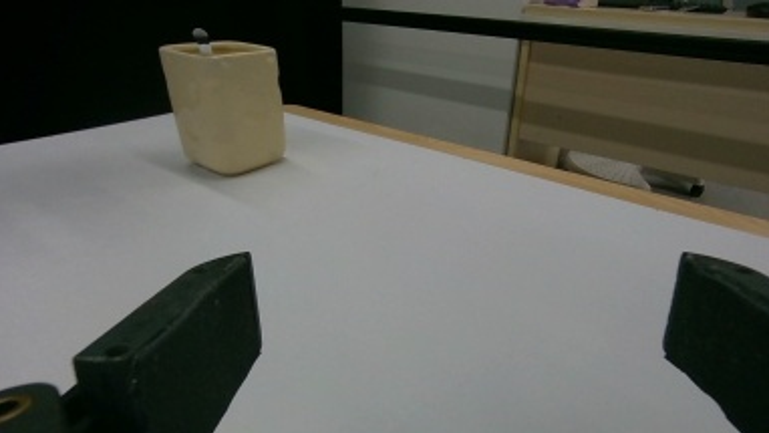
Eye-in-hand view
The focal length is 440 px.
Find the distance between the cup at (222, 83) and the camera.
37.4 centimetres
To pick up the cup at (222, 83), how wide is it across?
10.0 centimetres
